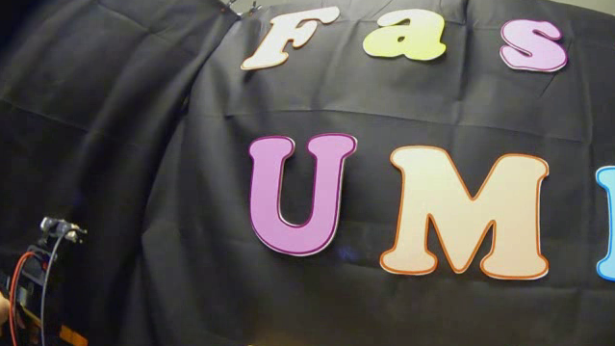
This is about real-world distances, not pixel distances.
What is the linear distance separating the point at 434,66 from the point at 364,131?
1.022 ft

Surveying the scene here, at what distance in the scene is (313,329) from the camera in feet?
2.27

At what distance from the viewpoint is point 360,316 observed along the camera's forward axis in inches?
25.25

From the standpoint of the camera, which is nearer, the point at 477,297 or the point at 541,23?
the point at 477,297

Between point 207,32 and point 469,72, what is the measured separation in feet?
3.32

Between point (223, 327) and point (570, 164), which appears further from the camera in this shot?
point (223, 327)

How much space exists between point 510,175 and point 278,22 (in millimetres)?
1061

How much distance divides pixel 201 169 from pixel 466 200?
78.0 centimetres

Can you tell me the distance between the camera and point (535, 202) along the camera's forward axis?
0.56m

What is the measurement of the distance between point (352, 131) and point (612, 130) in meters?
0.72

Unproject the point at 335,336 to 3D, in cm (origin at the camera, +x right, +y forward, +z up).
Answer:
(3.9, 66.0, -44.7)

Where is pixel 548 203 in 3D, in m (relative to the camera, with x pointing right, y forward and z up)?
(0.548, 0.549, -0.066)

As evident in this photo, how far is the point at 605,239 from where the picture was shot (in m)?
0.45

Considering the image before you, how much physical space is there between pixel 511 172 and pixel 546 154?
0.379 ft

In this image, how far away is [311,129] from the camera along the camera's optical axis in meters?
0.83

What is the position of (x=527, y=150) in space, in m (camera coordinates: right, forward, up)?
(0.522, 0.609, 0.082)

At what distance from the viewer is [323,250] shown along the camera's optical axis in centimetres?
71.5

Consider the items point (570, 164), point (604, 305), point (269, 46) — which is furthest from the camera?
point (269, 46)

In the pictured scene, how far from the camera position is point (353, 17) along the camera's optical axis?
0.99m

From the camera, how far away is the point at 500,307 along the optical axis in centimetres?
51.3

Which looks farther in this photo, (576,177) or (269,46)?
(269,46)

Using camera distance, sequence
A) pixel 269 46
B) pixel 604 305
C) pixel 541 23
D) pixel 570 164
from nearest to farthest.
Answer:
pixel 604 305, pixel 570 164, pixel 541 23, pixel 269 46

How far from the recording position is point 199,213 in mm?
917
